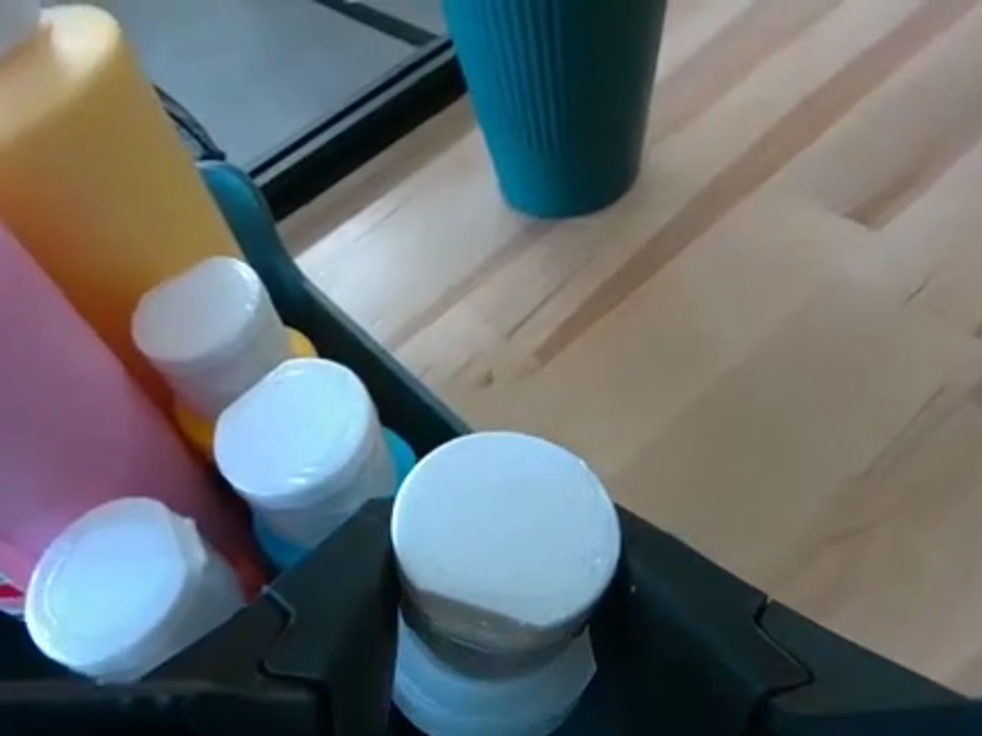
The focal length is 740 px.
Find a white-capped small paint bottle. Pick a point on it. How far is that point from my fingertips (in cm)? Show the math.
Where the fingertips would meet: pixel (488, 546), depth ≈ 11.0 cm
White-capped small paint bottle: pixel (302, 449), depth ≈ 11.5 cm
Ahead = object depth − fingertip depth = 11.5 − 11.0 = 0.5 cm
Right of the fingertips ≈ -2.8 cm
Down from the fingertips ≈ -1.4 cm
Total distance = √(ahead² + right² + down²) = √(0.5² + (-2.8)² + (-1.4)²) = 3.2 cm
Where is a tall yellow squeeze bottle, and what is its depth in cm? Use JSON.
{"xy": [21, 117], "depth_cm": 12.3}
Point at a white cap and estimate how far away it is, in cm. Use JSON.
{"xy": [133, 590], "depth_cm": 10.7}
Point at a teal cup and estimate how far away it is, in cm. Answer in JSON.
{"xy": [560, 56], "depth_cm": 22.0}
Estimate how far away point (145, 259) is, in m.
0.148
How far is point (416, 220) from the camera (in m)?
0.298
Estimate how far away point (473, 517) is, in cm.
8.6
